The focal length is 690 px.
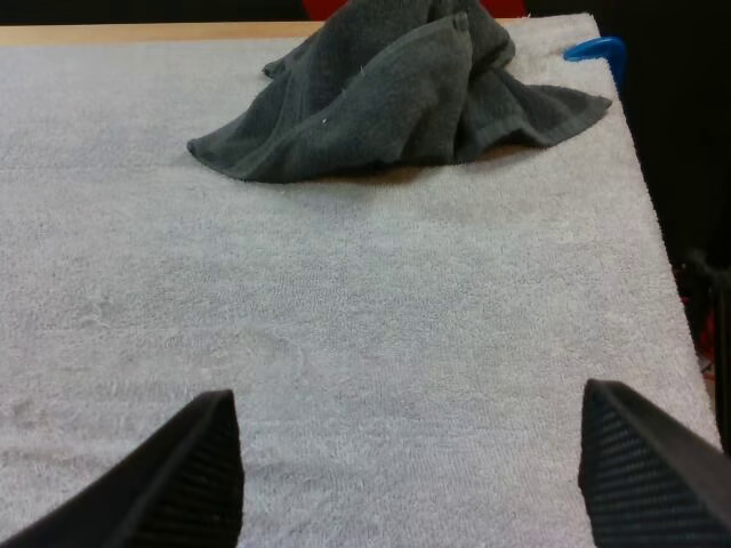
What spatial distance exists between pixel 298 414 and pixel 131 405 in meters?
0.09

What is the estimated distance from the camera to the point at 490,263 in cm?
44.8

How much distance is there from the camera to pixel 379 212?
1.597 ft

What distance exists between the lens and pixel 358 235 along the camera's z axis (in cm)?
47.2

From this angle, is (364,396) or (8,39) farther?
(8,39)

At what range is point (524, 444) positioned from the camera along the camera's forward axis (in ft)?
1.18

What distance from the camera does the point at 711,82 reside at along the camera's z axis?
2.774ft

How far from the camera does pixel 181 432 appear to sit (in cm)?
9.9

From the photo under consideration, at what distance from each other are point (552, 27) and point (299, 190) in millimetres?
307

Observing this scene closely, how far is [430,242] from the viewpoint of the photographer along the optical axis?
46.3 centimetres

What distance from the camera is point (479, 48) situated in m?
0.54

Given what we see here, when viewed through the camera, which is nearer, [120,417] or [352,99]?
[120,417]

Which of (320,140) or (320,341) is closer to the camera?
(320,341)

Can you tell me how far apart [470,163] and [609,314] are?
164 millimetres

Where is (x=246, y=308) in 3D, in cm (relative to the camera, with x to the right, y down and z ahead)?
(-7.9, 1.5, 43.2)

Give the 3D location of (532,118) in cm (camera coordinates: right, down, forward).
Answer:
(12.0, -12.6, 52.8)

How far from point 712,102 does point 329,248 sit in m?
0.62

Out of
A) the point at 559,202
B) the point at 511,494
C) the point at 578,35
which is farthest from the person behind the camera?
the point at 578,35

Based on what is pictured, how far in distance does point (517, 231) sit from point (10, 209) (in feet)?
1.20

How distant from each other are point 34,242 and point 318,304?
0.692 feet

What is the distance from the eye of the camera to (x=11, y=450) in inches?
14.65

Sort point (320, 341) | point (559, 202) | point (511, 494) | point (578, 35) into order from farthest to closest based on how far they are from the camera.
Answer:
point (578, 35)
point (559, 202)
point (320, 341)
point (511, 494)

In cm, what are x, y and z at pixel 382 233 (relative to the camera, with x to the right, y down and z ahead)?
(0.6, -3.5, 47.2)
